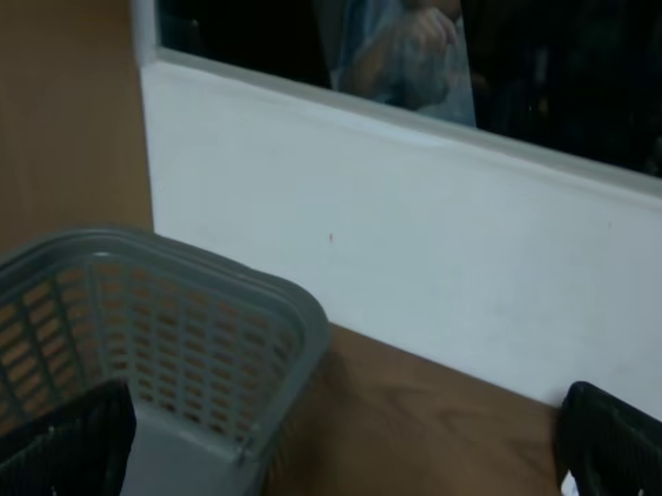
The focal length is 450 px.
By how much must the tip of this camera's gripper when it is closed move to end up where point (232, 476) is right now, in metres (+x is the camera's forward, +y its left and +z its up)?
(0.183, 0.063, -0.108)

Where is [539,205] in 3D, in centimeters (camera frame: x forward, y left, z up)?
(55.9, -26.6, 5.3)

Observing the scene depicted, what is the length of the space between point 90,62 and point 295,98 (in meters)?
0.274

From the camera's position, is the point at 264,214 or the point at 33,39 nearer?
the point at 33,39

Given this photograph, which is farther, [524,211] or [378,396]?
[378,396]

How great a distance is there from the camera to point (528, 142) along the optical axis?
0.563 meters

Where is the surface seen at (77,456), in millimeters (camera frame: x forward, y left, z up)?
(81, 46, -38)

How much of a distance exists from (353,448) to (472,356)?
0.793 feet

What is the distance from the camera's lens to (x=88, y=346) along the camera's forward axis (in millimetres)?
499

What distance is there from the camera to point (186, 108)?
68.0cm

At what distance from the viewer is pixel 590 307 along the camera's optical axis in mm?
592

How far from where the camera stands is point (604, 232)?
0.544m

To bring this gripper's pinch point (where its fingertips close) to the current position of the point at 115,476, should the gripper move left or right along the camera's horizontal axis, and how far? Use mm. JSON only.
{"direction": "left", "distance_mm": 47}

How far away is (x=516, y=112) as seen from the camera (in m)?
0.550

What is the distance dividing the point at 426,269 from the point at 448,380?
0.639 feet

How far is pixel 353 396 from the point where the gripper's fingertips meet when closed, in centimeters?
60.1

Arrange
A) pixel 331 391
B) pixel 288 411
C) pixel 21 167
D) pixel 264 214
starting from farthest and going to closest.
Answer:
pixel 264 214, pixel 331 391, pixel 21 167, pixel 288 411

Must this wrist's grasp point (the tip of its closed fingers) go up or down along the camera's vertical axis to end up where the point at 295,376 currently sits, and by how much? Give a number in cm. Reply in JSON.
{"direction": "down", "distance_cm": 6.4}

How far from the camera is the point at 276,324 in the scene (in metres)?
0.423

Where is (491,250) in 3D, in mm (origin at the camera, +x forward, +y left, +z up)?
(608, -221, -3)

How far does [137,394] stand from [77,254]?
0.204 meters

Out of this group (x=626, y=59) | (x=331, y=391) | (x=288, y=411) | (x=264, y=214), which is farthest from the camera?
(x=264, y=214)

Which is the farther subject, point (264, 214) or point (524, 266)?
point (264, 214)

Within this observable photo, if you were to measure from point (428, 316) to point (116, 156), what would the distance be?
541 mm

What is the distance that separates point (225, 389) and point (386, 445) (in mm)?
248

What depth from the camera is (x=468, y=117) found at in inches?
22.63

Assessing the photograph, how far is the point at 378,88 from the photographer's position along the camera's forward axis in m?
0.597
